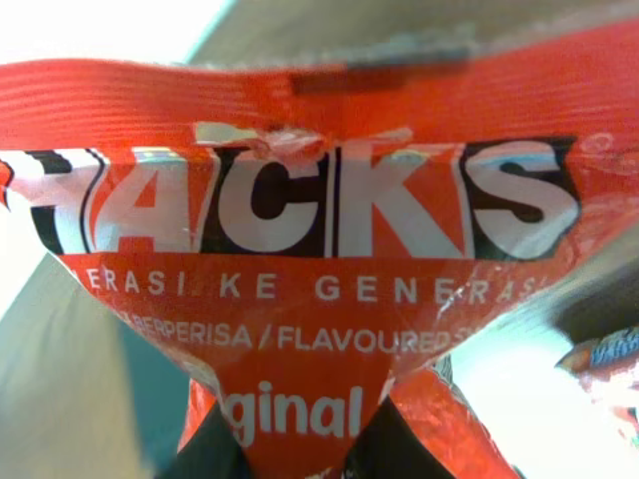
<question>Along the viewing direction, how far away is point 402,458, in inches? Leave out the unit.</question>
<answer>2.2</answer>
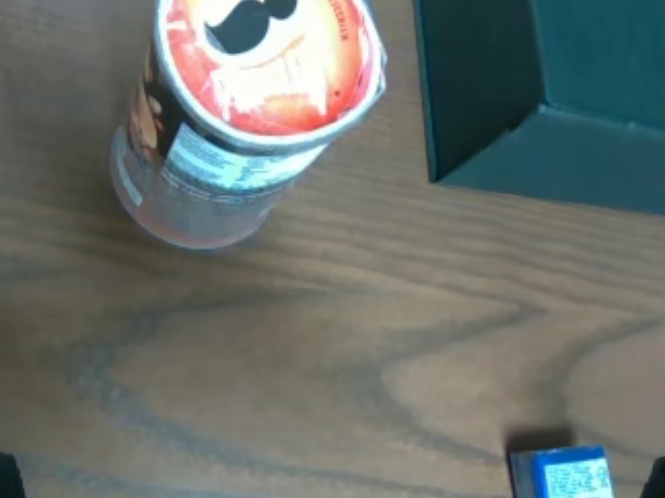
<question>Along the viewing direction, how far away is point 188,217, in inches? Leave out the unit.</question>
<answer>9.3</answer>
